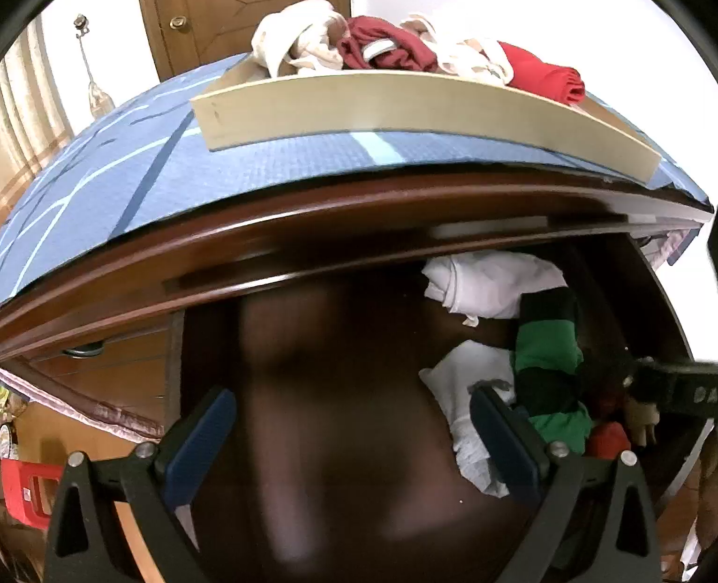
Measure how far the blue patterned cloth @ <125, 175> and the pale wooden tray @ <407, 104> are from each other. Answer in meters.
0.155 meters.
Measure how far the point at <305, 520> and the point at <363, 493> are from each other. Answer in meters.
0.044 meters.
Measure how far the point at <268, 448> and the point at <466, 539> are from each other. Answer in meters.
0.158 meters.
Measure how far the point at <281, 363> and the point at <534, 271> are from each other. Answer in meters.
0.244 meters.
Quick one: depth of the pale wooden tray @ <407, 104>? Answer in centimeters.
10.6 centimeters.
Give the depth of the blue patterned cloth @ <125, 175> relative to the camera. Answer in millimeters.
114 millimeters.
